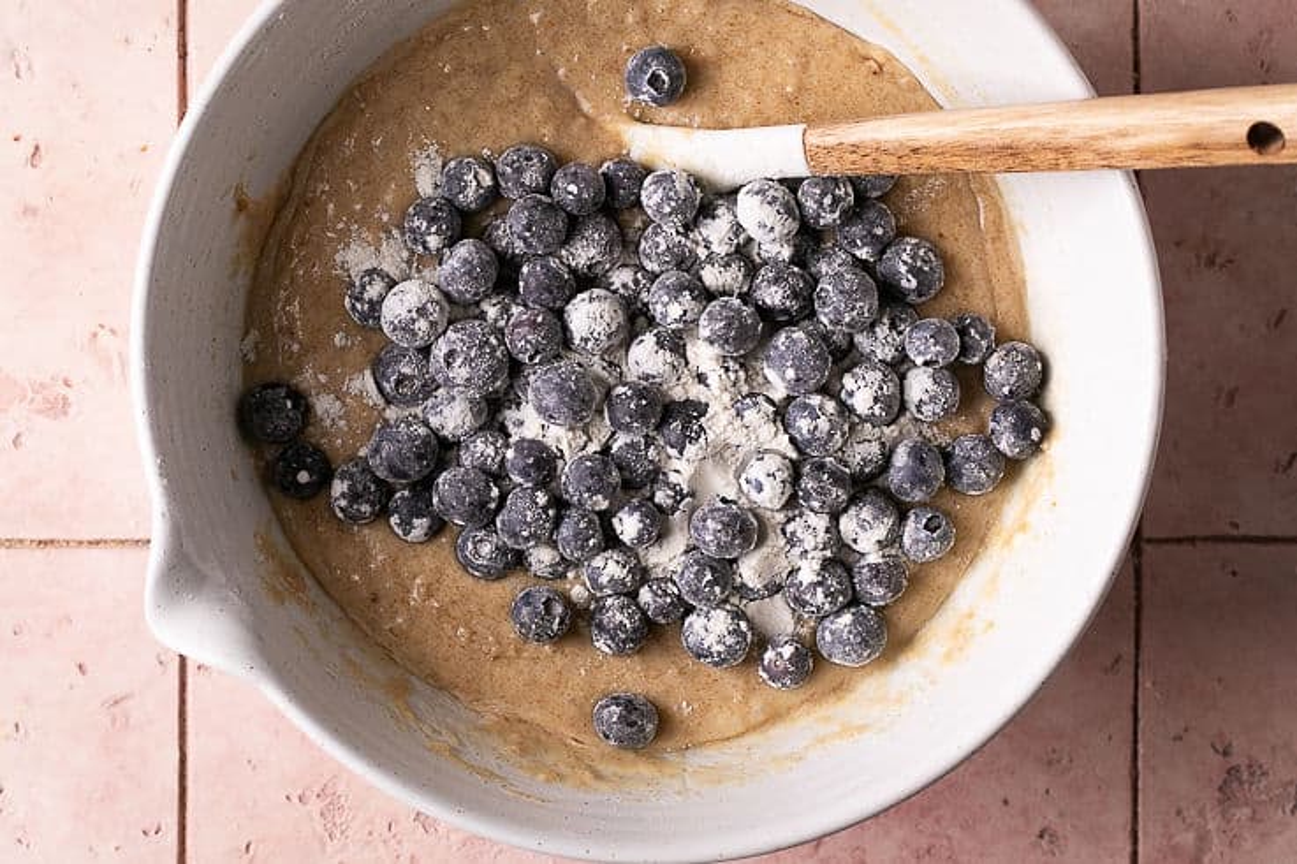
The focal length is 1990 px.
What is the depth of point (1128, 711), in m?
0.517
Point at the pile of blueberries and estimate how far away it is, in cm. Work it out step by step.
Location: (641, 310)
Edges: (254, 388), (1042, 437)
Apparent size = sqrt((1042 - 254)^2 + (437 - 388)^2) = 790 px
Real size ≈ 18.5 cm
Depth = focal length * real size / apparent size = 1990 * 18.5 / 790 = 46.6 cm
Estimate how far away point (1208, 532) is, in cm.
51.7
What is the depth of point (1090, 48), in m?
0.508
